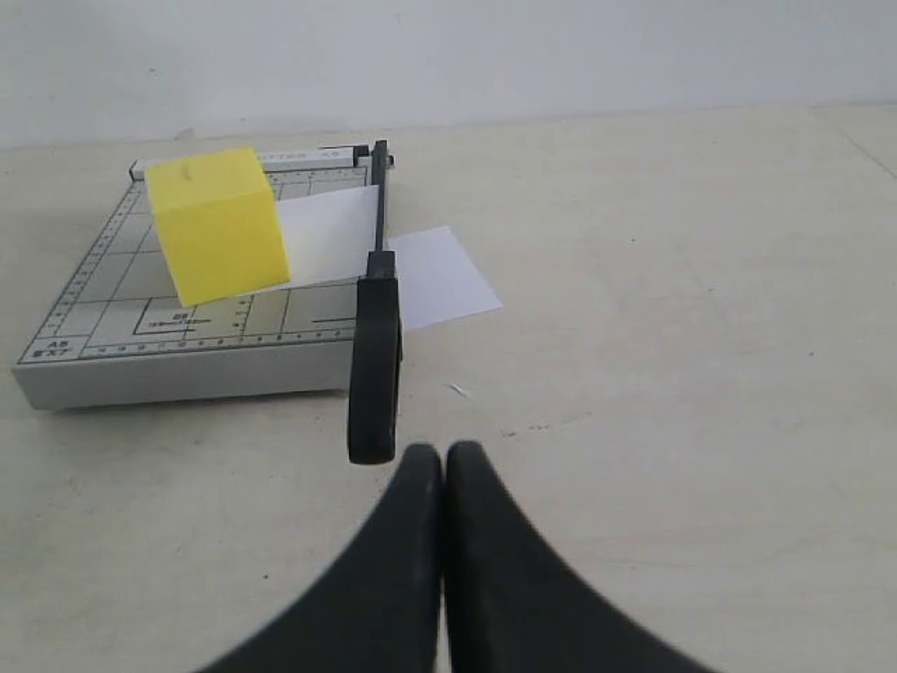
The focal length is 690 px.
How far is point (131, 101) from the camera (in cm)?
64.8
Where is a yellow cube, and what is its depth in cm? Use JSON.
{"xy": [210, 199], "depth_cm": 35.6}
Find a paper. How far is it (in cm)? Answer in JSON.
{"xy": [443, 288], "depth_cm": 45.3}
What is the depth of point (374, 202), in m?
0.467
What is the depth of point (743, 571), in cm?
28.4
